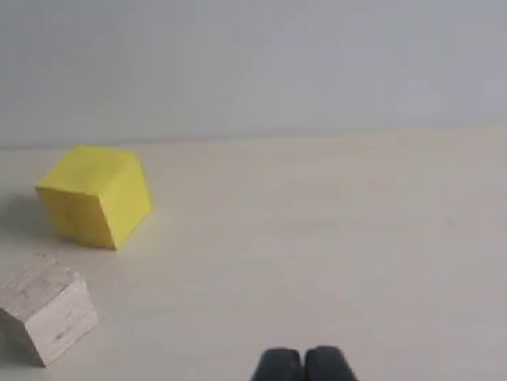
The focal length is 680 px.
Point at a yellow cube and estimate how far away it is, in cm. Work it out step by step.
Position in the image: (93, 193)
Edge pixels: (59, 233), (137, 155)
Span in the image = √((137 − 59)² + (233 − 155)²) = 110 px
True span ≈ 9.4 cm
Depth = focal length × true span ÷ span in the image = 680 × 9.4 ÷ 110 = 58.1 cm
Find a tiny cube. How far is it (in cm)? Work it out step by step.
Position in the image: (40, 305)
Edge pixels: (4, 334), (84, 281)
Span in the image = √((84 − 4)² + (334 − 281)²) = 96 px
True span ≈ 6.7 cm
Depth = focal length × true span ÷ span in the image = 680 × 6.7 ÷ 96 = 47.5 cm
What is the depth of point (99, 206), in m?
0.539
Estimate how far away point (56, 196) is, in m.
0.550
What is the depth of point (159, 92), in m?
0.657
